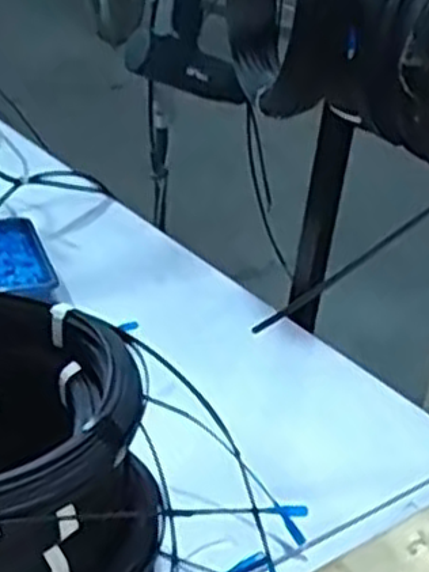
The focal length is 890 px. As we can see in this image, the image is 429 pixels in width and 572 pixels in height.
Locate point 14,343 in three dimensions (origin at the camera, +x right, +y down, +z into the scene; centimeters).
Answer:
(-19.8, 5.6, 87.1)

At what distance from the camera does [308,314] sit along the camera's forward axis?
51.93 inches

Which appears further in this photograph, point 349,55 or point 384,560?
point 349,55

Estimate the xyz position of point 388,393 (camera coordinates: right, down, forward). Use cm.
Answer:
(22.0, 13.6, 112.3)

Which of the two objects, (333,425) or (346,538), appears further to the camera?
(333,425)

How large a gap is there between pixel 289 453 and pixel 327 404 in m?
0.109

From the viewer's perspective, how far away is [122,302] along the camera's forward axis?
4.341 ft

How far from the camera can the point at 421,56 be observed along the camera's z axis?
0.867 m

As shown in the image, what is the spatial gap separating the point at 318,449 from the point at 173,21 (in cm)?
70.9

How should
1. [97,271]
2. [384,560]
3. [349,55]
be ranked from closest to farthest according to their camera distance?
[384,560], [349,55], [97,271]

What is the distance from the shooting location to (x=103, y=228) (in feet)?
4.949

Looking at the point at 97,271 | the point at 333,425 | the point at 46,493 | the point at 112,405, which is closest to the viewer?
the point at 46,493

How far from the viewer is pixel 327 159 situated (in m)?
1.222

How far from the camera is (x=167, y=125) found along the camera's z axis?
2663mm

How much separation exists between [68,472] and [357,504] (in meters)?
0.434

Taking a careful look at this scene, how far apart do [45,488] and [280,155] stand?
3.645 ft

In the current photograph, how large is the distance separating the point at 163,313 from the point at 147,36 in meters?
0.417

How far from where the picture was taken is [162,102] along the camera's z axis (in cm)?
264.1

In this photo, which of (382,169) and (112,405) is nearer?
(112,405)

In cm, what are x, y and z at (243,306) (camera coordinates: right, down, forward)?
(4.1, 2.9, 125.4)

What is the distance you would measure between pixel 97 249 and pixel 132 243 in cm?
5.8

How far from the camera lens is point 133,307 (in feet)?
4.293

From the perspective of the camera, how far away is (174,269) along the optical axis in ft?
4.511
